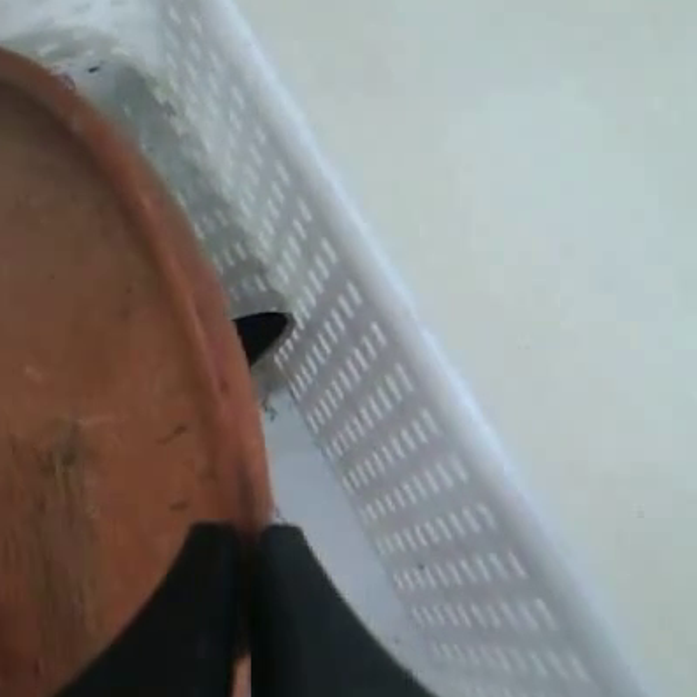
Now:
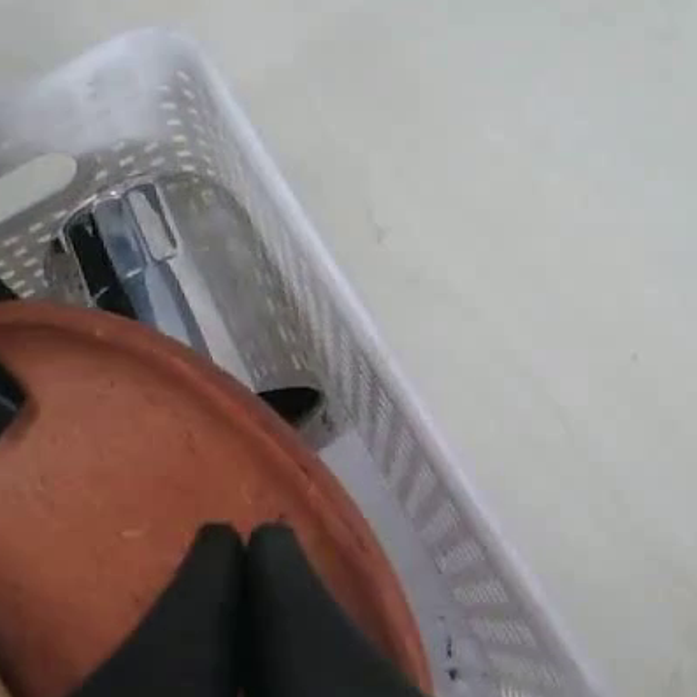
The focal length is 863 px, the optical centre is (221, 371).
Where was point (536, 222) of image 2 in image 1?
[559, 326]
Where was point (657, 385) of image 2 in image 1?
[667, 539]
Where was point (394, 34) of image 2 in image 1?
[430, 76]
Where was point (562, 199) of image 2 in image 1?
[590, 306]
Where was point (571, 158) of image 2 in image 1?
[604, 263]
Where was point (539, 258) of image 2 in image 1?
[558, 369]
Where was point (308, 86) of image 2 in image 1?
[325, 112]
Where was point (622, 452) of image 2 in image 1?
[623, 610]
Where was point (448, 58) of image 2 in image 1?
[486, 119]
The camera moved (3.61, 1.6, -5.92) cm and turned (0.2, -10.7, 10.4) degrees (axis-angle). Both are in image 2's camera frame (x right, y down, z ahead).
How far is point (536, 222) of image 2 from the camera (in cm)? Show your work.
Same point in image 1: (559, 326)
Lens distortion: small
Without the rotation = (559, 326) rotated by (-0.2, 10.7, -10.4) degrees = (746, 243)
Parallax in x = 746 - 536 = 210 px
Pixels from centre = 746 - 221 = 525 px
Depth = (focal length × move right - pixels from centre × move ahead) / parallax = (863 × 3.61 - 525 × (-5.92)) / 210 = (3115.43 - (-3108)) / 210 = 6223.43 / 210 = 29.6 cm
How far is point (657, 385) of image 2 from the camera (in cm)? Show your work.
Same point in image 1: (667, 539)
Lens distortion: small
Without the rotation = (667, 539) rotated by (-0.2, 10.7, -10.4) degrees = (924, 454)
Parallax in x = 924 - 657 = 267 px
Pixels from centre = 924 - 221 = 703 px
Depth = (focal length × move right - pixels from centre × move ahead) / parallax = (863 × 3.61 - 703 × (-5.92)) / 267 = (3115.43 - (-4161.76)) / 267 = 7277.19 / 267 = 27.3 cm
